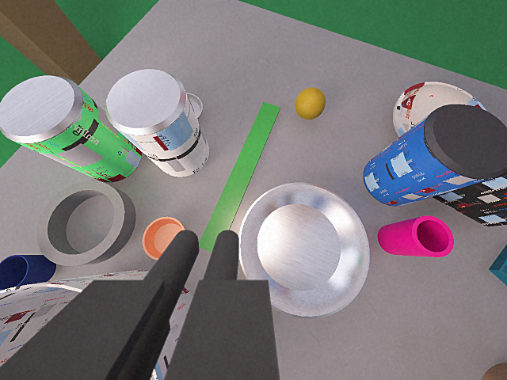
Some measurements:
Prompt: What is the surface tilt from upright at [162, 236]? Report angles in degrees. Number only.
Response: 90

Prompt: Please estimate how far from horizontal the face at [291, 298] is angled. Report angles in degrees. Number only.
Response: 45

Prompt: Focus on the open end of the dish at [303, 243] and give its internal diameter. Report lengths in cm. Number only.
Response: 14

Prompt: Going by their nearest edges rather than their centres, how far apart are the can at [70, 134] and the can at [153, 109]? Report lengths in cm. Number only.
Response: 2

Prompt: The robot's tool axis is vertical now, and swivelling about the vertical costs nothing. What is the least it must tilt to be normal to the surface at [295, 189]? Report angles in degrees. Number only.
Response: 56

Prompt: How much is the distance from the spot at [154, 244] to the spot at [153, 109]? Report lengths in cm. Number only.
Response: 16

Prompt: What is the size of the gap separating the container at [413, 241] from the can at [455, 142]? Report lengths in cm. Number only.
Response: 2

